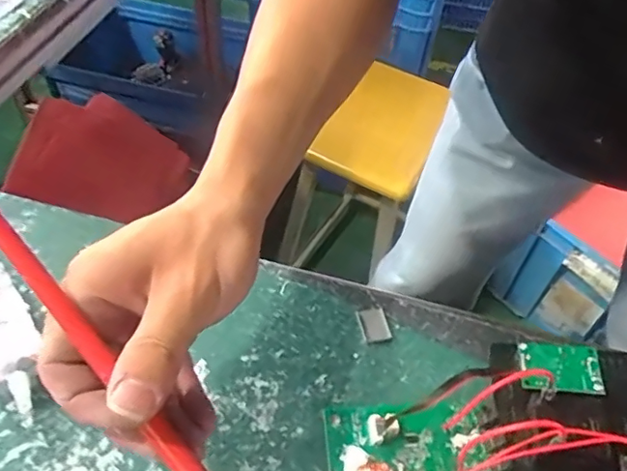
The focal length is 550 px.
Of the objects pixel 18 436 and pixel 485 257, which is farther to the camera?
pixel 485 257

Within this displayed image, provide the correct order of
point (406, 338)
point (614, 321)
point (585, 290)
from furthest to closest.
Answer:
1. point (585, 290)
2. point (614, 321)
3. point (406, 338)

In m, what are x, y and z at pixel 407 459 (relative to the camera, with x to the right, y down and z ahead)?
(0.052, 0.125, 0.302)

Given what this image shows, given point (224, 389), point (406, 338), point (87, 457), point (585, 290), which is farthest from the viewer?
point (585, 290)

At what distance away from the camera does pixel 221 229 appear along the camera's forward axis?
0.25 meters

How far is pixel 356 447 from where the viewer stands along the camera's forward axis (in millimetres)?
301

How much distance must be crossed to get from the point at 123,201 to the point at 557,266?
3.148ft

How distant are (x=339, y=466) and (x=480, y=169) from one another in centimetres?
35.2

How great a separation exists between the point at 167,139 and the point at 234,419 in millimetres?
1195

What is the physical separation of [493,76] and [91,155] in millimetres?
897

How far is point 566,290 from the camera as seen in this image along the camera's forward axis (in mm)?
1080

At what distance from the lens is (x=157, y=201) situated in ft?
4.62

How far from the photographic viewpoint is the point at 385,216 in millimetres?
945

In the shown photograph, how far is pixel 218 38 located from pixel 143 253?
0.88 meters

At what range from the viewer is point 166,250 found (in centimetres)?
23.9

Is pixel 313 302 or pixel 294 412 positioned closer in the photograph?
pixel 294 412

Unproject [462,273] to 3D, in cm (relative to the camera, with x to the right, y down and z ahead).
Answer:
(17.4, 4.4, 64.1)

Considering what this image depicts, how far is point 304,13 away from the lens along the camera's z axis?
1.098ft

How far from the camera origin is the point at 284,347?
348mm

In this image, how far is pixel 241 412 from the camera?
31.6cm

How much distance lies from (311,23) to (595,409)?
0.925 ft

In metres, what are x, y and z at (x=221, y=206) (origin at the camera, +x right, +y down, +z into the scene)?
(-0.044, -0.014, 0.262)

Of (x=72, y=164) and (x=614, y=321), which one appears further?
(x=72, y=164)
